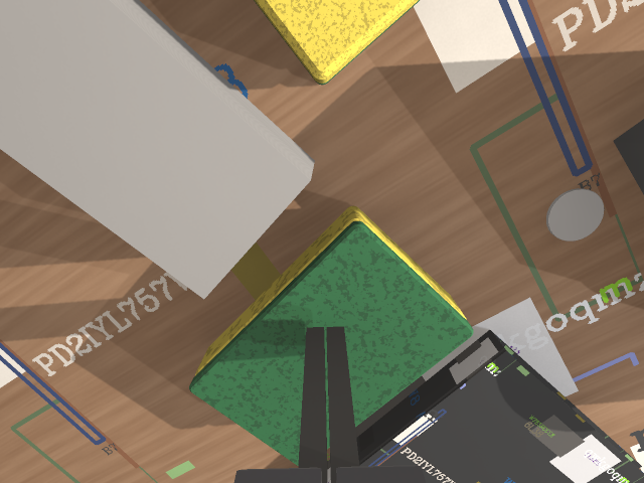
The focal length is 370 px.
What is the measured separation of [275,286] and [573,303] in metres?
0.127

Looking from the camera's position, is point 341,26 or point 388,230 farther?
point 388,230

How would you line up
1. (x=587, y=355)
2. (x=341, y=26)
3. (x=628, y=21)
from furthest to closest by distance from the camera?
(x=587, y=355) > (x=628, y=21) > (x=341, y=26)

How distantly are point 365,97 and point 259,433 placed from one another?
0.136m

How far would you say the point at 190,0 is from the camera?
0.397ft

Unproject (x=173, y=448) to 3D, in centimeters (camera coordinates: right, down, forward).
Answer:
(-7.5, 10.5, 18.8)

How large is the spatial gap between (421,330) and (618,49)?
0.117 meters

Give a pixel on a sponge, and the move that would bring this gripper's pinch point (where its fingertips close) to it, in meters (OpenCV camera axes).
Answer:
(331, 294), offset (0.002, -0.017, 0.000)

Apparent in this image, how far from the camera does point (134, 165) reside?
0.099 metres

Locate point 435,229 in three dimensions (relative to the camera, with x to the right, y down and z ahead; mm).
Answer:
(45, -5, 147)

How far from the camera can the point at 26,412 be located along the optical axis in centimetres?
18.0

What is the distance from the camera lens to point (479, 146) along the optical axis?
13.6cm

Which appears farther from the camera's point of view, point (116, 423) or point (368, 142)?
point (116, 423)

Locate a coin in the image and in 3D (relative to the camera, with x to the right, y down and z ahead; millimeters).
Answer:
(575, 214), at (98, -10, 142)

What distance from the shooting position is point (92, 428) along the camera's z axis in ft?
0.602

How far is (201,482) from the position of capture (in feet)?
0.642

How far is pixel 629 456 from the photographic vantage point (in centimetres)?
18.5

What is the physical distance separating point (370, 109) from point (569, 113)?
71 mm

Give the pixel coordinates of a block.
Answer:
(142, 134)

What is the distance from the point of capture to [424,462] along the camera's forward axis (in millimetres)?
170
